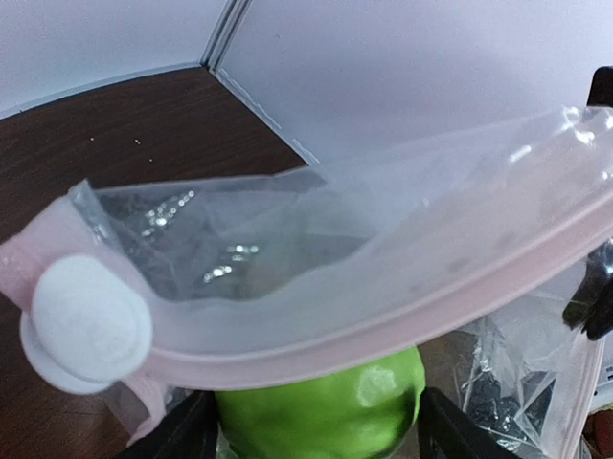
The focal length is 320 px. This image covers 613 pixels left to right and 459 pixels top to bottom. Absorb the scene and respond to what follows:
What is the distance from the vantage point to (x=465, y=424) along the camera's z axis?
6.1cm

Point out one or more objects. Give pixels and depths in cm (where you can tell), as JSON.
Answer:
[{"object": "pale pink zipper", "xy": [402, 320]}, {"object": "green round toy fruit", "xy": [326, 411], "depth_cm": 7.0}]

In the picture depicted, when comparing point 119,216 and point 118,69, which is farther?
point 118,69

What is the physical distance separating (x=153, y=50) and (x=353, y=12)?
326 mm

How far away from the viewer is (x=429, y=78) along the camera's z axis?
1.332 ft

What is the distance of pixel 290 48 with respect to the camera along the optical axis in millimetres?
479

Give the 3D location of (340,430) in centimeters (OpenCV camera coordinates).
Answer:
(0.6, 4.7, 6.9)

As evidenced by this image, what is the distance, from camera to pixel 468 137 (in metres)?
0.416

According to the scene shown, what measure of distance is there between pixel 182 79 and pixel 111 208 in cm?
29.2

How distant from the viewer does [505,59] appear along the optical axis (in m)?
0.340

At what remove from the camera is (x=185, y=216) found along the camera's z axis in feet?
1.075

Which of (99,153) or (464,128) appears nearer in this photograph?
(99,153)

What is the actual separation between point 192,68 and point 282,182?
0.283 m

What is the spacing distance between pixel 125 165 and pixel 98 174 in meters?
0.036

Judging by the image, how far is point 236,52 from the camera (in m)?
0.527

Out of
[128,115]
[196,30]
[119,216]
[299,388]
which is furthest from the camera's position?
[196,30]

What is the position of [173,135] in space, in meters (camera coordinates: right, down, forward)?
(-0.187, -0.139, 0.388)

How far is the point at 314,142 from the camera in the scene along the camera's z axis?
54.6cm
